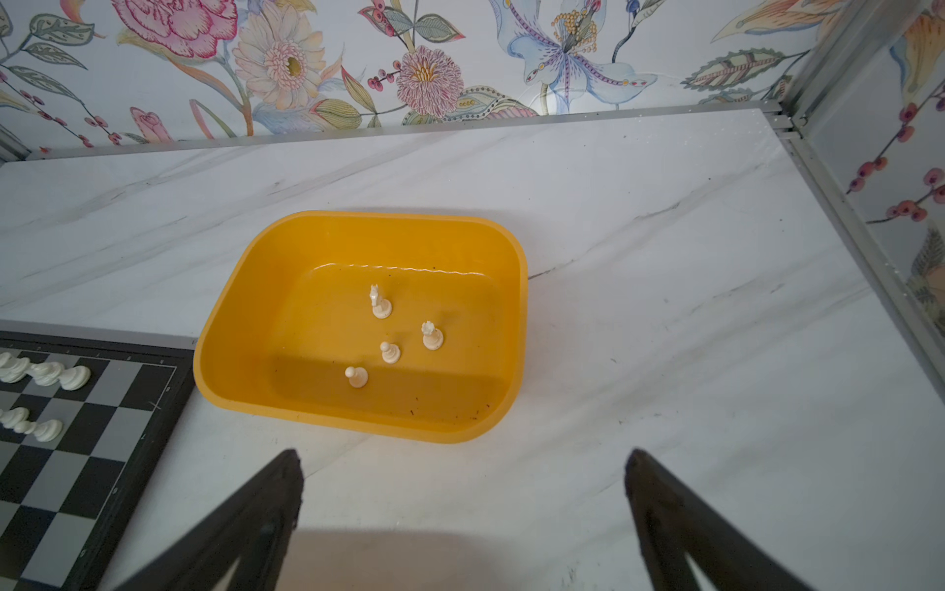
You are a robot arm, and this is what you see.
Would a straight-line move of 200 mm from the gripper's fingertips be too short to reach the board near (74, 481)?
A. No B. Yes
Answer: B. Yes
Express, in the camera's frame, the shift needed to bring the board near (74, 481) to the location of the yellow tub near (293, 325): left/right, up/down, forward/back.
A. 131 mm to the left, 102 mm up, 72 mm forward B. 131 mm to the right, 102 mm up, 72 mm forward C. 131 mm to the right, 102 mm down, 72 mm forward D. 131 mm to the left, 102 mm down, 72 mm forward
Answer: B. 131 mm to the right, 102 mm up, 72 mm forward
